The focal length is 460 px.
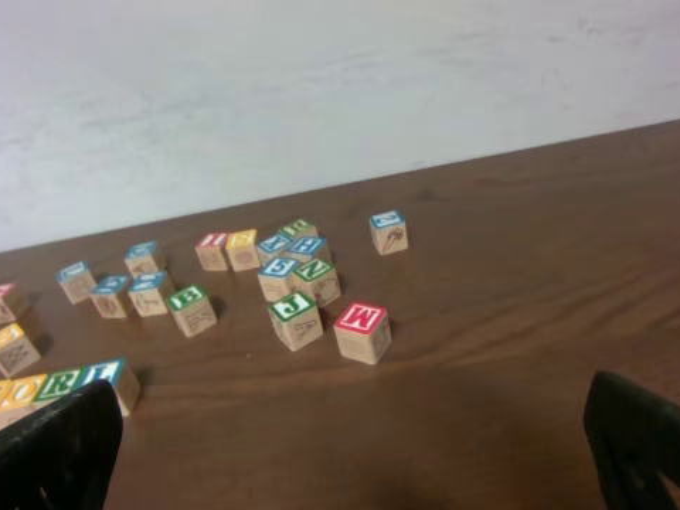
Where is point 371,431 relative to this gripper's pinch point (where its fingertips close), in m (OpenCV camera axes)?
(0.019, 0.076, 0.193)

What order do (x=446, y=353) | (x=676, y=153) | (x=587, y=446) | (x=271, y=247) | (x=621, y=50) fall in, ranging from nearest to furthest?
1. (x=587, y=446)
2. (x=446, y=353)
3. (x=271, y=247)
4. (x=676, y=153)
5. (x=621, y=50)

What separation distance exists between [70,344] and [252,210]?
26.7 centimetres

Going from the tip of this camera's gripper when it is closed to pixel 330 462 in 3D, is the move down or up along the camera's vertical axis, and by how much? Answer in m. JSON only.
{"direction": "down", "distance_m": 0.090}

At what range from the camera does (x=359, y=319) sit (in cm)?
33.4

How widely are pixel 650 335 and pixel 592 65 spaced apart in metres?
0.41

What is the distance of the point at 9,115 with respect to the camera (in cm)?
55.8

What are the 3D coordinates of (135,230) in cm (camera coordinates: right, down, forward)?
(-27.8, -3.4, 62.6)

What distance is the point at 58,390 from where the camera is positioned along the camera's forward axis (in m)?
0.33

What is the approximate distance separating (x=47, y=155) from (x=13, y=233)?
5.34 inches

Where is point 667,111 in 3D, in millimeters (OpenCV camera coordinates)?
(443, -194, 609)

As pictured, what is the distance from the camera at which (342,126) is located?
0.59 meters

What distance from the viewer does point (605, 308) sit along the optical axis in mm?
340

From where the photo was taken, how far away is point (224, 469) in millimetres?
285

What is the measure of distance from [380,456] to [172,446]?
0.463ft

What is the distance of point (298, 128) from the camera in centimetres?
58.6

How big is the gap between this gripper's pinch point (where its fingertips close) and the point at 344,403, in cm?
22.5

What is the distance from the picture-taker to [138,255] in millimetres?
488

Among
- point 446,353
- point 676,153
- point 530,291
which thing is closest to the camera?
point 446,353

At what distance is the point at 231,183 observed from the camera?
0.62 metres

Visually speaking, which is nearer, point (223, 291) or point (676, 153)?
point (223, 291)

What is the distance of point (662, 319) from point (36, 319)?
56.6cm

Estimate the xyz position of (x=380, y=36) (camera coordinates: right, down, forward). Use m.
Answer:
(0.048, -0.259, 0.539)

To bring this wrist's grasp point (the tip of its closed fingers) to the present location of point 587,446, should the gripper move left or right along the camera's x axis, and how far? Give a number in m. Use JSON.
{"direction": "right", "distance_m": 0.137}

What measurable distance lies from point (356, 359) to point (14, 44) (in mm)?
528

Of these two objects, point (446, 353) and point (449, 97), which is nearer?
point (446, 353)

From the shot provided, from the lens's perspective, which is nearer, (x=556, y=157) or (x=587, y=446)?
(x=587, y=446)
